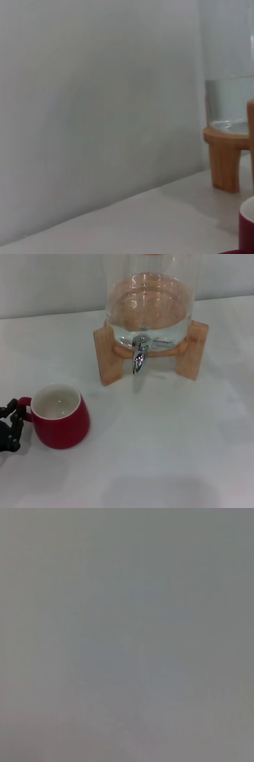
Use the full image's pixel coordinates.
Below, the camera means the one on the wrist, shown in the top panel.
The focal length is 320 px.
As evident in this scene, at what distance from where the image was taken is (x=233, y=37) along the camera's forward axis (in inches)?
13.65

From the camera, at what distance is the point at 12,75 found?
1.302ft

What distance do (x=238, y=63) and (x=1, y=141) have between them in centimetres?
29.0

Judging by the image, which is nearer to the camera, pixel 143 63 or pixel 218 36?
pixel 218 36

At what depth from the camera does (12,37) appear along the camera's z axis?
15.44 inches

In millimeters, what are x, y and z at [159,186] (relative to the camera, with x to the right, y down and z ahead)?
(56, 100, 544)

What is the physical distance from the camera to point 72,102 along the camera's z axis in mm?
443

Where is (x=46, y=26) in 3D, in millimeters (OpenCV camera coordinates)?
(-103, -129, 413)

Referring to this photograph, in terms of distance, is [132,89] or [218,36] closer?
[218,36]

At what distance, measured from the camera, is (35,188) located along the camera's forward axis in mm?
426

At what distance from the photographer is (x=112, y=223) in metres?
0.413

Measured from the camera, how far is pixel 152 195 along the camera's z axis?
0.487 meters

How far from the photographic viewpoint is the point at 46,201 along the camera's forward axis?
1.430ft

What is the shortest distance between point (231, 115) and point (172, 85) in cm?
19.1

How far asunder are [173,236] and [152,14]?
1.078 feet

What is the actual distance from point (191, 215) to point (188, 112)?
209mm
